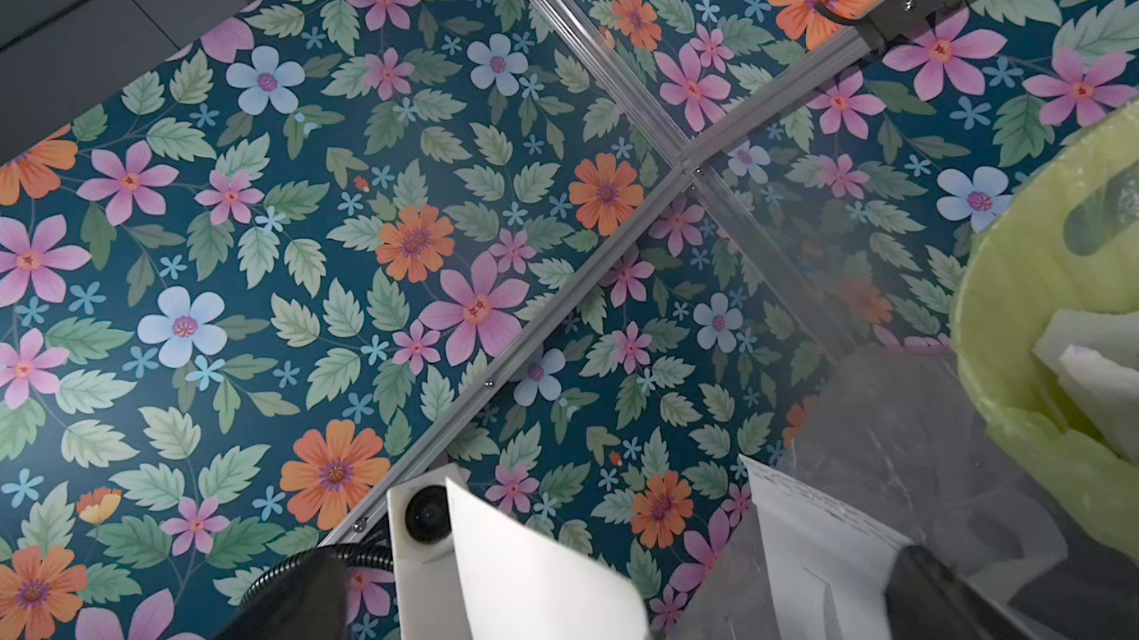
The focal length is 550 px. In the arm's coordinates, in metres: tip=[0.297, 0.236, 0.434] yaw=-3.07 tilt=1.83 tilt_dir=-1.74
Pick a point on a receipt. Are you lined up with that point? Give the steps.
Receipt: at (554, 617)
Spot straight below the gripper: (627, 601)
Offset right in the image ~ -0.021 m
Offset up in the image ~ 0.017 m (as if seen from straight overhead; perspective puts the point's pixel below the landing spot)
Image right, in the arm's axes = (cos(yaw), sin(yaw)) = (cos(-3.07), sin(-3.07)) = (-0.997, -0.072)
Image up, in the arm's axes = (-sin(yaw), cos(yaw)) = (0.072, -0.997)
Move = offset right * image right + offset up * image up = -0.021 * (-0.997, -0.072) + 0.017 * (0.072, -0.997) = (0.022, -0.015) m
Goal = tip + move = (0.297, 0.236) + (0.022, -0.015) = (0.319, 0.221) m
Distance to move = sqrt(0.022**2 + (-0.015)**2) = 0.027 m
Lined up (within 0.02 m)? 0.027 >= 0.02, so no
